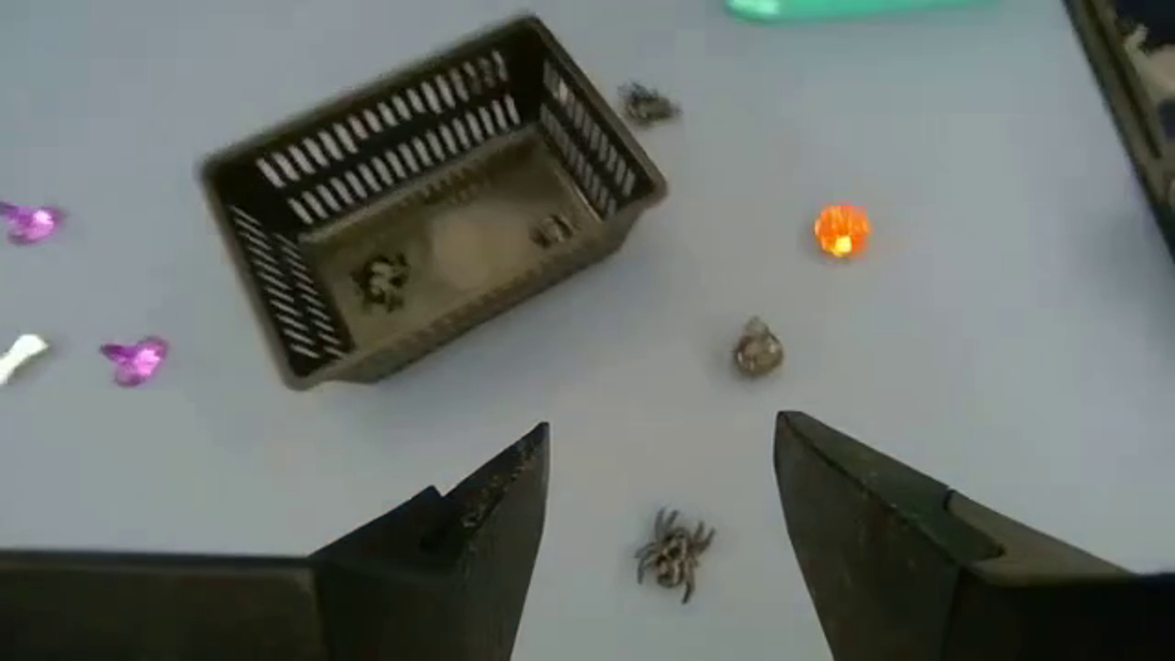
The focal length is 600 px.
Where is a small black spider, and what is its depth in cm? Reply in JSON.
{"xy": [667, 557], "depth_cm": 22.5}
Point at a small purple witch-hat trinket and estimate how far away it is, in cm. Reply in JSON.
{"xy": [136, 358], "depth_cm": 25.7}
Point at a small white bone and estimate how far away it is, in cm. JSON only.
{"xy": [30, 346], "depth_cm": 26.0}
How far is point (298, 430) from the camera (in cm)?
24.9
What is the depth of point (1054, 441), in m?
0.241
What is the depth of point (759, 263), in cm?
27.2
